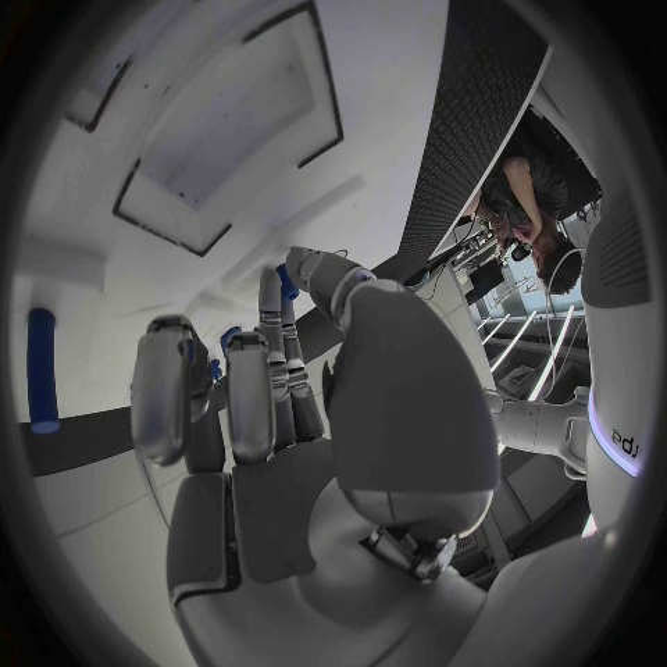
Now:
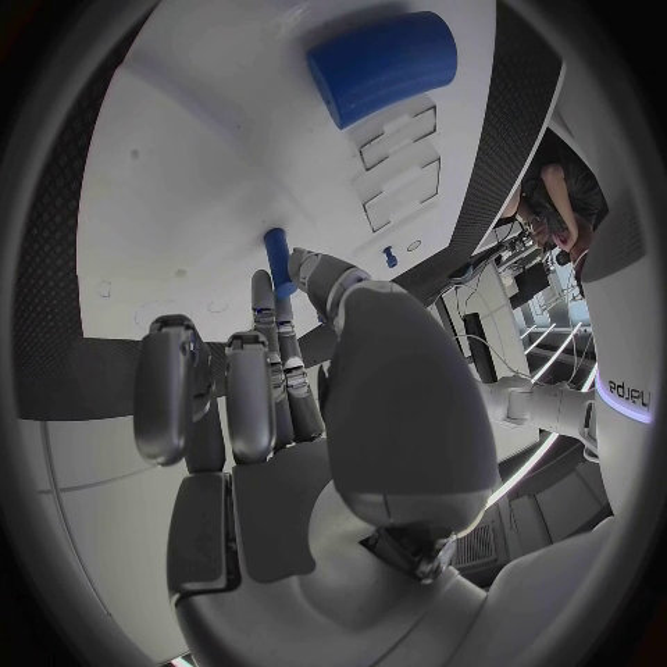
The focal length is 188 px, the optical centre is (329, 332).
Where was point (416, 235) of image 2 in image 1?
[335, 246]
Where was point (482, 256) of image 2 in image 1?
[440, 259]
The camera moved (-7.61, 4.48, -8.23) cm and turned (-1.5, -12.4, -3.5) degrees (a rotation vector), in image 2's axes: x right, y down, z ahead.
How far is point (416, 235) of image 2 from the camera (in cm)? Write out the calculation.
Same point in image 1: (335, 246)
Lens distortion: too large to triangulate
Estimated depth: about 22.2 cm
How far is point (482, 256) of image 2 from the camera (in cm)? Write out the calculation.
Same point in image 1: (440, 259)
Lens distortion: too large to triangulate
Estimated depth: about 56.4 cm
